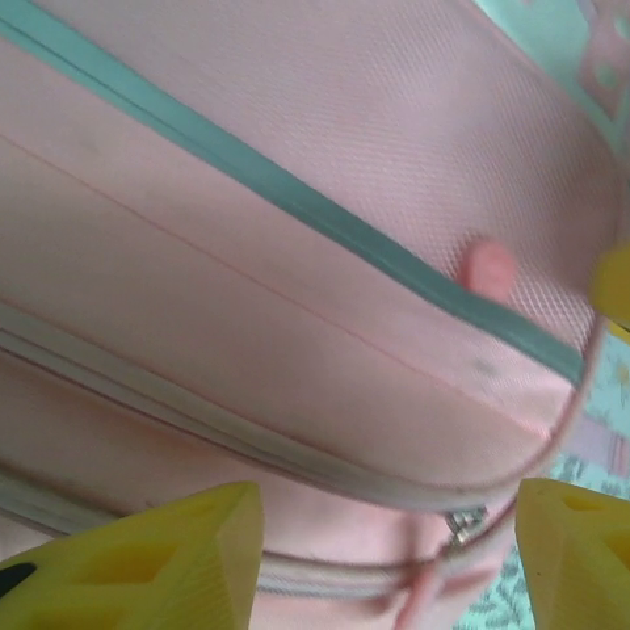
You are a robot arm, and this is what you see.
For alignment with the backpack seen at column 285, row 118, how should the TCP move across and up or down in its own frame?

You'd move 27mm to the left and 60mm up.

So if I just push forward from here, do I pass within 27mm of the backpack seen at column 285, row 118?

nope

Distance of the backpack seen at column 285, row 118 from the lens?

Estimated at 131mm.

